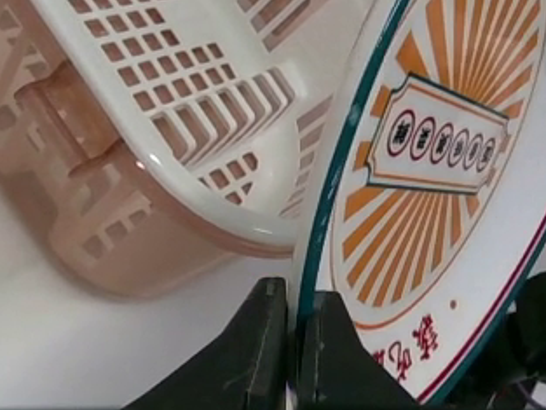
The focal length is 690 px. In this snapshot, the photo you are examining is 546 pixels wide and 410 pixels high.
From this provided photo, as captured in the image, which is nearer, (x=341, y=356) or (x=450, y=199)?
(x=341, y=356)

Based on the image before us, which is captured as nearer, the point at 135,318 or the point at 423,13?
the point at 423,13

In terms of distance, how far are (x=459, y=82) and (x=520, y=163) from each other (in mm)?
72

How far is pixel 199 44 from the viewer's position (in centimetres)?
60.7

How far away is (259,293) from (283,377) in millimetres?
29

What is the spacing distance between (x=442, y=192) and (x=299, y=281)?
0.096 m

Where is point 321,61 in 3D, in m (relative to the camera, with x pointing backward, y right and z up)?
(-0.589, 0.043, 0.122)

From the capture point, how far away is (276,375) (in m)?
0.101

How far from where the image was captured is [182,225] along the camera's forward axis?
33.2cm

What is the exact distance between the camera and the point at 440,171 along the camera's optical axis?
20.4 cm

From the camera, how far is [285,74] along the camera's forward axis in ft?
1.951

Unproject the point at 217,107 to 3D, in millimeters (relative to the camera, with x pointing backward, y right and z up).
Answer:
(-519, -41, 73)

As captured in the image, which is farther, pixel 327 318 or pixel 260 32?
pixel 260 32

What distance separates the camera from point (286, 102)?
0.581m

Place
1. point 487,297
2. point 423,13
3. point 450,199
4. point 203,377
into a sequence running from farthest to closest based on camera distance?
point 487,297 > point 450,199 > point 423,13 > point 203,377

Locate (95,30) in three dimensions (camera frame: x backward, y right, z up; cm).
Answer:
(-53.4, -13.4, 13.2)

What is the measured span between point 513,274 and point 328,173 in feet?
0.522

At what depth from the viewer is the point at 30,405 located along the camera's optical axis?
39.1 centimetres

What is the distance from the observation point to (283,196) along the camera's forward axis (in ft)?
1.866

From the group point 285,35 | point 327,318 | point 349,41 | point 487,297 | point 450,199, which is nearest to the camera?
point 327,318

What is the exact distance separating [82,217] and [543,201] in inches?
9.57

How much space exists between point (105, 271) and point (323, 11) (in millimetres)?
298

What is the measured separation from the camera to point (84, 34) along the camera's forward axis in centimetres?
31.6
